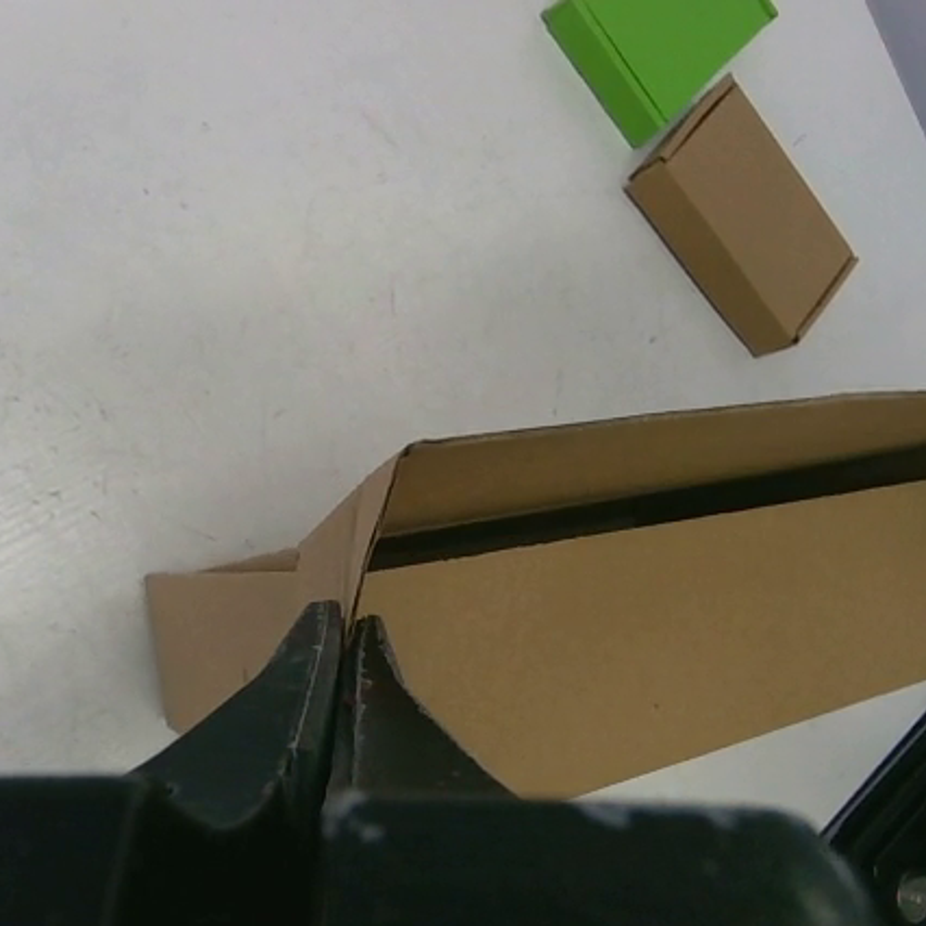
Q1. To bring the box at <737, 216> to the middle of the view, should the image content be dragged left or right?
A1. left

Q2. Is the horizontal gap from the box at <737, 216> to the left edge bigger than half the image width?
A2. yes

